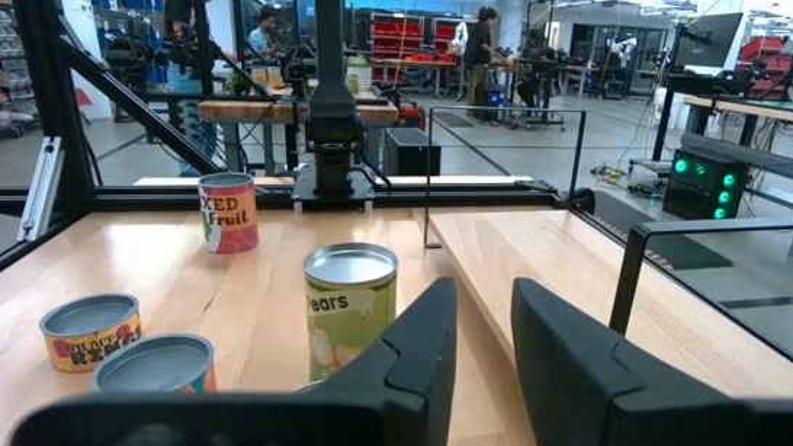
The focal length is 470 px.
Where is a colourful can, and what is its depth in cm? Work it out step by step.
Position in the image: (227, 189)
Endpoints: (224, 173), (234, 252)
Size in pixels = √((234 − 224)² + (252 − 173)²) = 80 px
Physical size ≈ 9.7 cm
Depth = focal length × physical size / size in pixels = 470 × 9.7 / 80 = 57.0 cm
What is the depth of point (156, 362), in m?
0.291
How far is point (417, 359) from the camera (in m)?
0.067
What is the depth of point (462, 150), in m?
3.624
